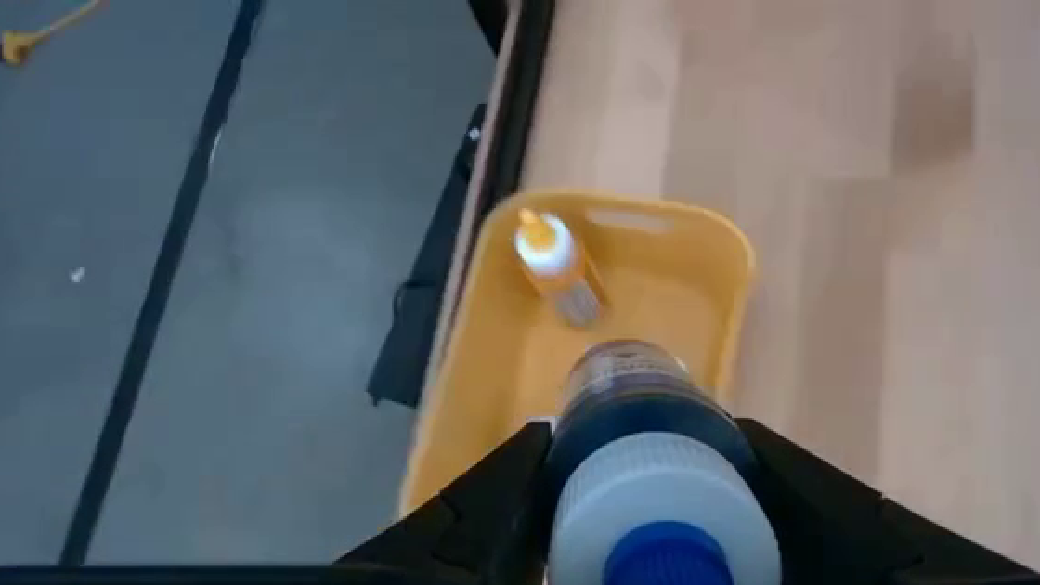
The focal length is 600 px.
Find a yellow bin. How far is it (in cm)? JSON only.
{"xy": [669, 249], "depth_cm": 34.5}
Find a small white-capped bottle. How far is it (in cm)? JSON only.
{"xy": [558, 266], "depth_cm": 29.9}
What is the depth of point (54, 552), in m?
1.37
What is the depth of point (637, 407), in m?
0.09
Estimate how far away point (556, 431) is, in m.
0.10
